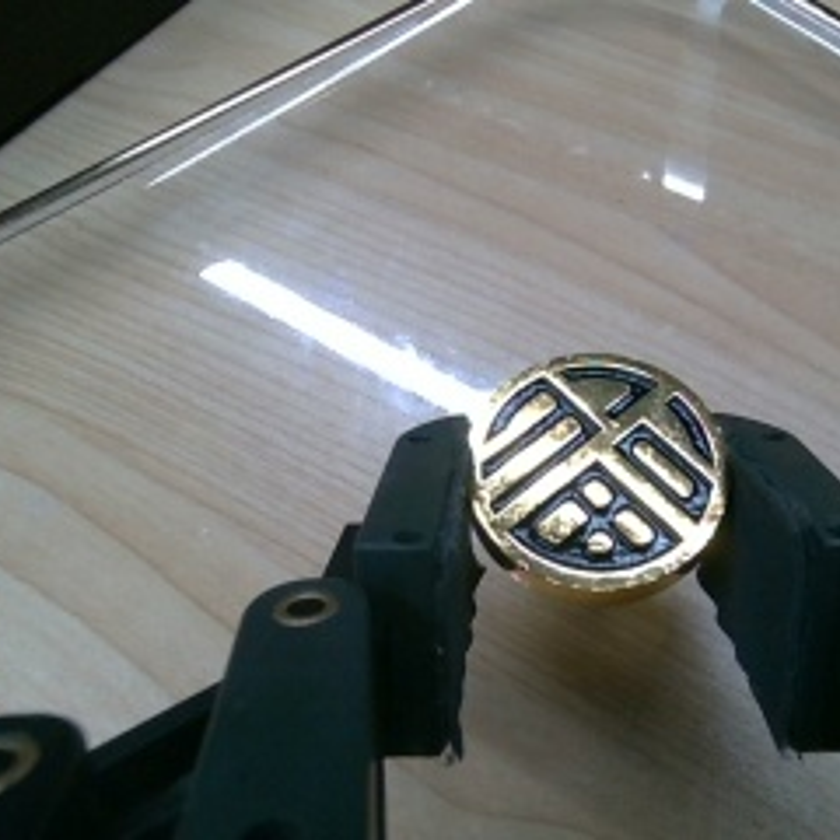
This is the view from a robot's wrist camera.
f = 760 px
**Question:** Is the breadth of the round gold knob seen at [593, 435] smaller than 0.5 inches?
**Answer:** no

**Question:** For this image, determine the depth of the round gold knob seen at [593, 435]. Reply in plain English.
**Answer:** Seen from the camera, the round gold knob seen at [593, 435] lies at a depth of 0.090 metres.

